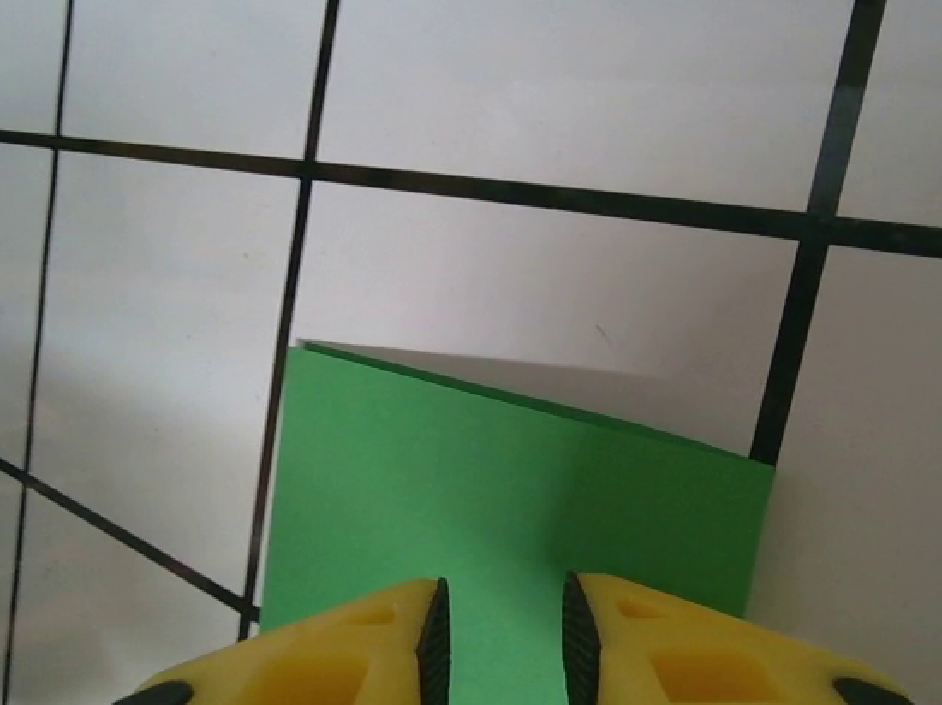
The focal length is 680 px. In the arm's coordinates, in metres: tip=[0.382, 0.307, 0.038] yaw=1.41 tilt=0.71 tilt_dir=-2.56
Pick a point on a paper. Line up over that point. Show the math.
Paper: pixel (511, 493)
Going straight down, the gripper lands at: (569, 576)
Gap right in the picture ≈ -0.010 m
Gap up in the picture ≈ 0.014 m
Picture right, in the arm's axes = (cos(yaw), sin(yaw)) = (cos(1.41), sin(1.41)) = (0.160, 0.987)
Picture up, in the arm's axes = (-sin(yaw), cos(yaw)) = (-0.987, 0.160)
Move = gap right * picture right + gap up * picture up = -0.010 * (0.160, 0.987) + 0.014 * (-0.987, 0.160) = (-0.015, -0.008) m
Target = tip + move = (0.382, 0.307) + (-0.015, -0.008) = (0.367, 0.299) m
Length of the move = sqrt((-0.015)^2 + (-0.008)^2) = 0.017 m
Already lined up (within 0.02 m)? 0.017 < 0.02, so yes
